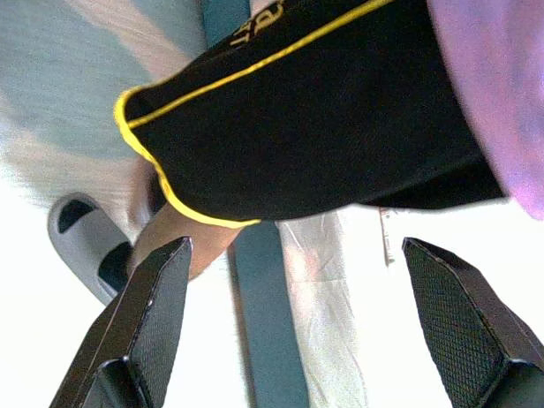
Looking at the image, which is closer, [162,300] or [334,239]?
[162,300]

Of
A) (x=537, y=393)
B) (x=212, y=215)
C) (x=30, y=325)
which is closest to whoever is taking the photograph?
(x=537, y=393)

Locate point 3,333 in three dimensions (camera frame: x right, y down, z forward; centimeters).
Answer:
(-40.3, 19.4, 53.5)

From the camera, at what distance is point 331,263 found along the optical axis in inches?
24.71

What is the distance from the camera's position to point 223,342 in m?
0.78

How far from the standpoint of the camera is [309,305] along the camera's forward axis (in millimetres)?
648

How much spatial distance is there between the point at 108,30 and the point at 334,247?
654 millimetres

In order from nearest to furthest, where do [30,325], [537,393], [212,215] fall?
[537,393]
[212,215]
[30,325]

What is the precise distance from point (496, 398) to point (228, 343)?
78.0cm

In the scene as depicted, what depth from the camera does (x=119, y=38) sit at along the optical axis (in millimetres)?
771

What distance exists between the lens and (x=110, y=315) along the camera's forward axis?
7.5 cm

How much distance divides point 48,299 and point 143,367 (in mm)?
609

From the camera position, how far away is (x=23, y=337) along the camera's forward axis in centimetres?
54.7

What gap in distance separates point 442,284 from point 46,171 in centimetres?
67.1

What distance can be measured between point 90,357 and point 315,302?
0.60 meters

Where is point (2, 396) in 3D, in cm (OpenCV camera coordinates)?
(-39.4, 28.0, 52.4)

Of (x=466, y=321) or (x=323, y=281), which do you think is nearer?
(x=466, y=321)

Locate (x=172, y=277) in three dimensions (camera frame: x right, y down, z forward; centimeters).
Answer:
(-2.6, 1.9, 9.3)

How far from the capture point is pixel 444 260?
0.09 metres

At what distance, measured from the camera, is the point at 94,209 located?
62.5cm

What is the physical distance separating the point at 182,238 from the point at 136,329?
0.04 metres

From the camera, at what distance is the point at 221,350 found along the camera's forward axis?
0.78 meters

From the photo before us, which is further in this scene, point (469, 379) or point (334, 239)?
point (334, 239)
